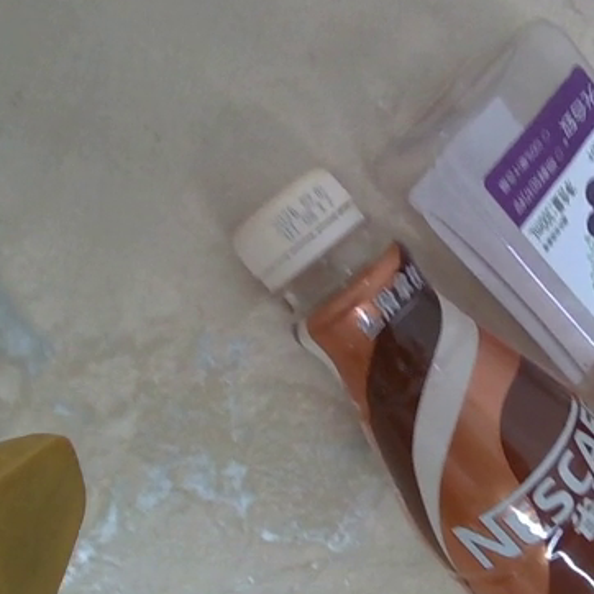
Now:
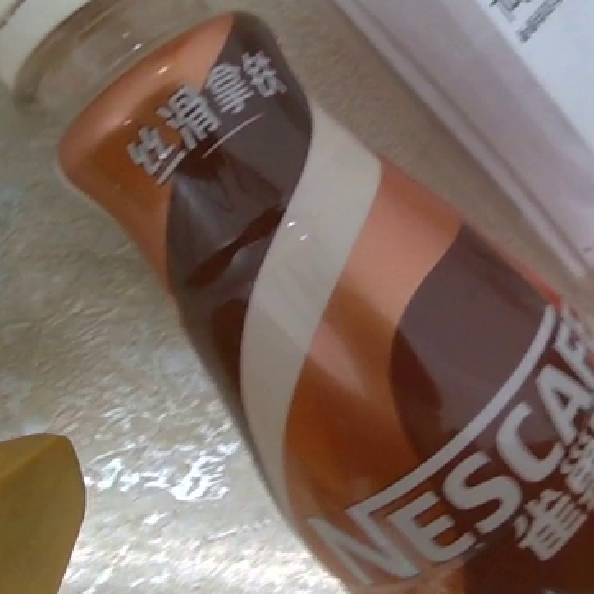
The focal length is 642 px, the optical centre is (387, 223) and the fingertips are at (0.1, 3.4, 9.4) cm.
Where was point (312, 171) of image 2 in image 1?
[445, 330]
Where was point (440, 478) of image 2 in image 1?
[531, 492]
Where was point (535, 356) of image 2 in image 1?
[572, 425]
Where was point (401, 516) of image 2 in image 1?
[510, 517]
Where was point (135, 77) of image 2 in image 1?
[355, 283]
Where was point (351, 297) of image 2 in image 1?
[473, 402]
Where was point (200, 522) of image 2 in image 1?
[344, 566]
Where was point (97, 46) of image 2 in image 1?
[325, 266]
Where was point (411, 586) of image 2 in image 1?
[509, 567]
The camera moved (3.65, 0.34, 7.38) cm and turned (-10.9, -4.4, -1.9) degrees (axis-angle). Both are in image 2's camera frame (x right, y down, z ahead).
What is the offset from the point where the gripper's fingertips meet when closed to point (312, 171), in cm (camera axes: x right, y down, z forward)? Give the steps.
Match in image 1: (445, 330)
Lens distortion: small
With the camera's turn undone = (445, 330) rotated by (10.9, 4.4, 1.9) degrees = (493, 210)
Parallax in x = 493 - 312 = 181 px
Pixels from centre = 493 - 387 = 106 px
Depth = (focal length * move right - pixels from centre * move ahead) / parallax = (642 * 3.65 - 106 * 7.38) / 181 = (2343.3 - 782.28) / 181 = 1561.02 / 181 = 8.6 cm
Right of the camera = (x - centre x) * depth / focal length = (312 - 387) * 8.6 / 642 = -1.0 cm
Down from the camera = (y - centre y) * depth / focal length = (171 - 223) * 8.6 / 642 = -0.7 cm
From the fingertips = (right, down, depth) - fingertips = (-1.0, -0.7, 8.6) - (0.1, 3.4, 9.4) = (-1.1, -4.1, -0.8) cm
Between the fingers? no
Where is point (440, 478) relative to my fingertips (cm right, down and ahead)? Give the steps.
Match in image 1: (531, 492)
Lens distortion: small
With the camera's turn undone = (531, 492) rotated by (10.9, 4.4, 1.9) degrees = (567, 366)
Parallax in x = 567 - 440 = 127 px
Pixels from centre = 567 - 387 = 180 px
Depth = (focal length * move right - pixels from centre * move ahead) / parallax = (642 * 3.65 - 180 * 7.38) / 127 = (2343.3 - 1328.4) / 127 = 1014.9 / 127 = 8.0 cm
Right of the camera = (x - centre x) * depth / focal length = (440 - 387) * 8.0 / 642 = 0.7 cm
Down from the camera = (y - centre y) * depth / focal length = (478 - 223) * 8.0 / 642 = 3.2 cm
From the fingertips = (right, down, depth) - fingertips = (0.7, 3.2, 8.0) - (0.1, 3.4, 9.4) = (0.6, -0.2, -1.4) cm
Between the fingers? yes
